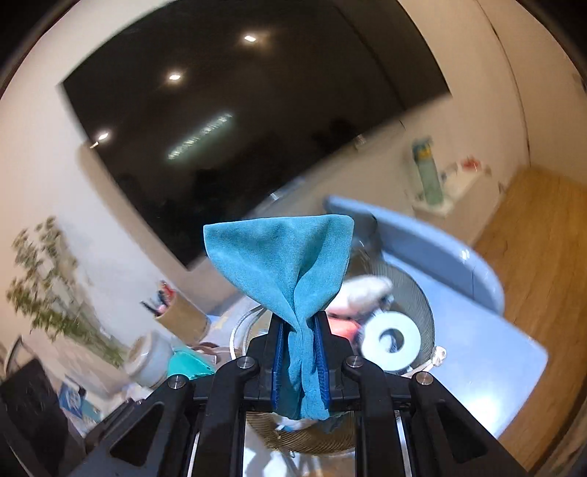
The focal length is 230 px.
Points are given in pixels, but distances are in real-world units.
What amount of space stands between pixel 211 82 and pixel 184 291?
48.9cm

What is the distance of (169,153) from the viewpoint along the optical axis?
327mm

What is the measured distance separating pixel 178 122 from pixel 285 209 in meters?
0.33

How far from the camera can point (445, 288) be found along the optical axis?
0.950ft

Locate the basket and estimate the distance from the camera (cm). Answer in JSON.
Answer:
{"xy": [421, 305], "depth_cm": 22.9}

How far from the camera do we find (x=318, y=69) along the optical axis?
0.35 meters

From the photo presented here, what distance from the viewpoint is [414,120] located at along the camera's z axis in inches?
23.11

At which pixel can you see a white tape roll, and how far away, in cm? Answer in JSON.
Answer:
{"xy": [391, 339], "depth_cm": 23.6}

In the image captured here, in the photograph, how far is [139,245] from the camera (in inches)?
17.42

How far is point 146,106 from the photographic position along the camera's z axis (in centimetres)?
27.2

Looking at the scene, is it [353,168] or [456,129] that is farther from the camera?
[456,129]

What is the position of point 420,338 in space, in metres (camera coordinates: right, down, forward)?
(0.142, 0.090, 0.217)

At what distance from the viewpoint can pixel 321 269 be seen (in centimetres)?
11.5

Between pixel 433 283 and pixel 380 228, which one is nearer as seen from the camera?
pixel 433 283

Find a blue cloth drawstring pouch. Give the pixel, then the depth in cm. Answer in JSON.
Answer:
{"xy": [283, 264], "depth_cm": 11.5}

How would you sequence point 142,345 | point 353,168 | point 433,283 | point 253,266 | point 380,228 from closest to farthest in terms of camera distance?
point 253,266 → point 142,345 → point 433,283 → point 380,228 → point 353,168

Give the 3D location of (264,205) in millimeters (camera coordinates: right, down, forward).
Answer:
(-61, -106, 432)

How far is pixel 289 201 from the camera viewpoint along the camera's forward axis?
0.55 meters

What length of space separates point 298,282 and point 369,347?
0.17 m

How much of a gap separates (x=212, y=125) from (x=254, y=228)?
34.3 cm
